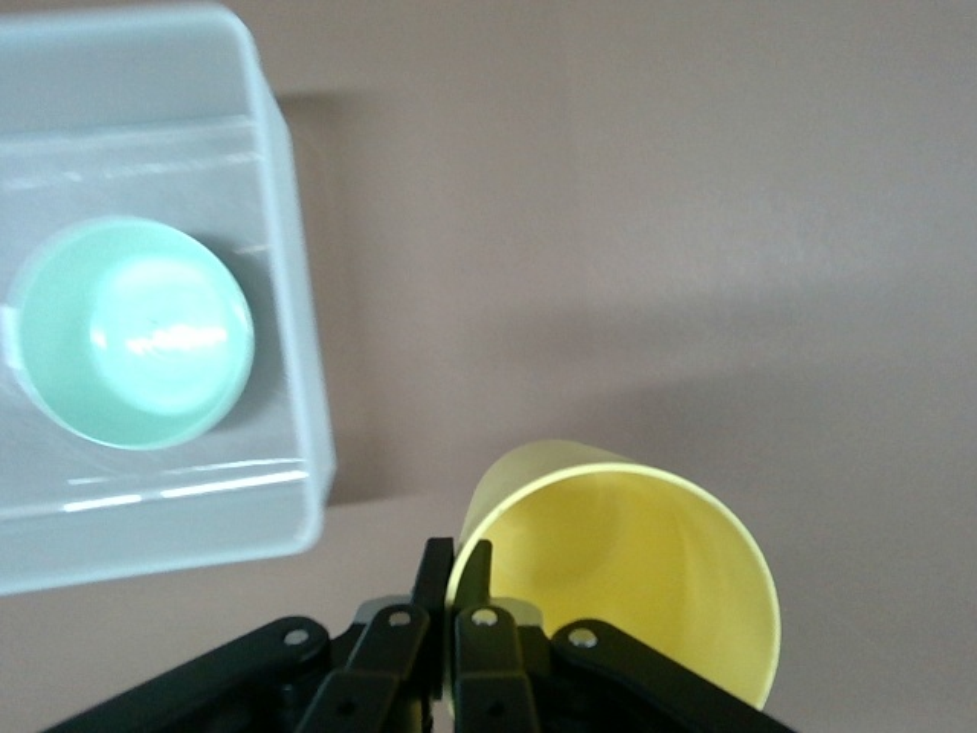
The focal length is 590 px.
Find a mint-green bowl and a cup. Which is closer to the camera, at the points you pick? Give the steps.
Mint-green bowl: at (133, 332), depth ≈ 35.1 cm
Cup: at (602, 535), depth ≈ 21.1 cm
Comparison: 21.1 < 35.1
Answer: cup
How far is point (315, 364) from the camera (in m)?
0.343
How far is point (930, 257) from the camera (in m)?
0.396
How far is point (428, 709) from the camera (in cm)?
12.0
